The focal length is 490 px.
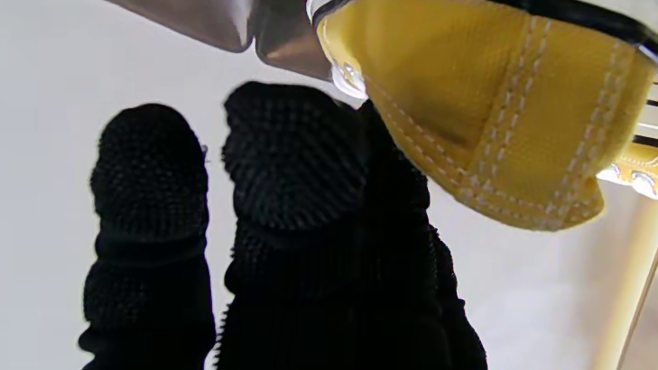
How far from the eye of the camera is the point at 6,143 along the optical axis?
23.6 centimetres

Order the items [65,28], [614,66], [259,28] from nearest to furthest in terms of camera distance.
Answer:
[614,66]
[65,28]
[259,28]

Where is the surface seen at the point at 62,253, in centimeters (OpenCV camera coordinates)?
(-13.7, 3.4, 26.1)

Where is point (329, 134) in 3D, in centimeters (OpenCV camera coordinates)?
(0.0, -0.7, 6.2)

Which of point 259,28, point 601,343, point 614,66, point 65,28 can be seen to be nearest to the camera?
point 614,66

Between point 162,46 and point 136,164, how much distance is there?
0.201 m

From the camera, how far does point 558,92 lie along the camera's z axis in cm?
7.3

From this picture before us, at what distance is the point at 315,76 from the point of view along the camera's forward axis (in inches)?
12.32

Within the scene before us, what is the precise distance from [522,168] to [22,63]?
240 mm

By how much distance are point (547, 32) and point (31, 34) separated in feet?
0.784

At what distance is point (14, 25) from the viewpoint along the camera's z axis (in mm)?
225

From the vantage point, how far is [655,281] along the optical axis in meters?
0.709

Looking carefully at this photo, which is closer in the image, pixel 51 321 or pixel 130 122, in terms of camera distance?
pixel 130 122

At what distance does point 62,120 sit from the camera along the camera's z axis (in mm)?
246

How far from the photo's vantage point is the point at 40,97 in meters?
0.238

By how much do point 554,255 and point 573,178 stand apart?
504mm

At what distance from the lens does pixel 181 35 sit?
264 mm

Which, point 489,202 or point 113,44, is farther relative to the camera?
point 113,44

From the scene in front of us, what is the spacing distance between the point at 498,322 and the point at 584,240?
0.502 ft

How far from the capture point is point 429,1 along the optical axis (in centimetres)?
7.7

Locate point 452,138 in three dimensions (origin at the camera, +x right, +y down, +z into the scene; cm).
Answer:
(2.0, -0.8, 7.9)

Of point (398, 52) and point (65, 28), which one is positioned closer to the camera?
point (398, 52)
